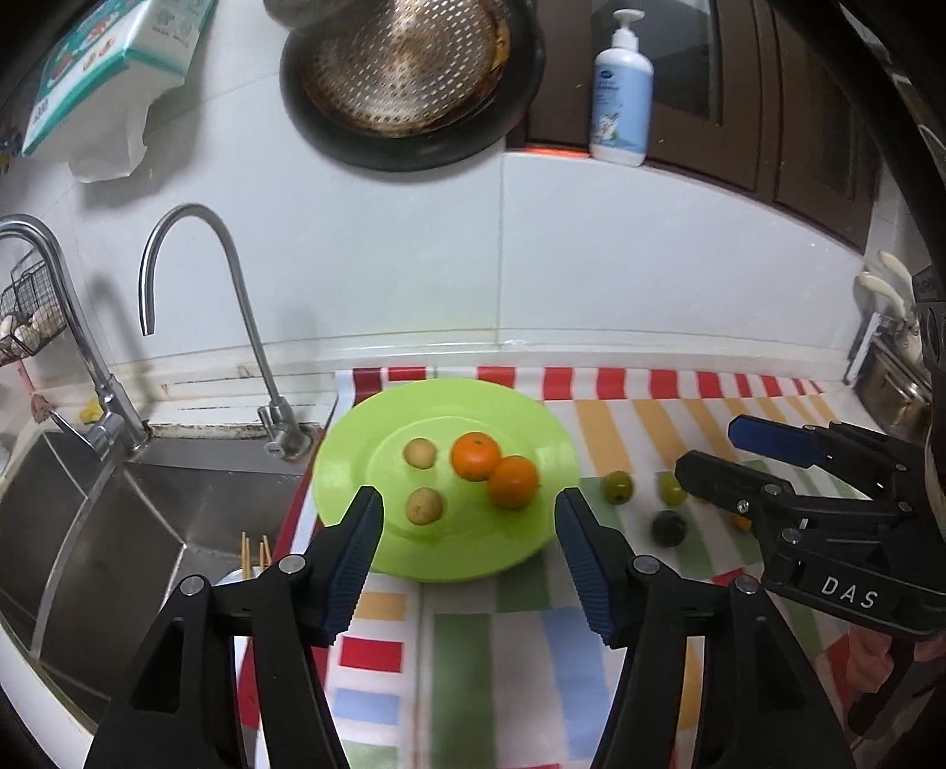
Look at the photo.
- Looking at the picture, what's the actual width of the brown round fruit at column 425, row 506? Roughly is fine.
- About 27 mm
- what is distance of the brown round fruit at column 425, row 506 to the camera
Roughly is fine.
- About 245 mm
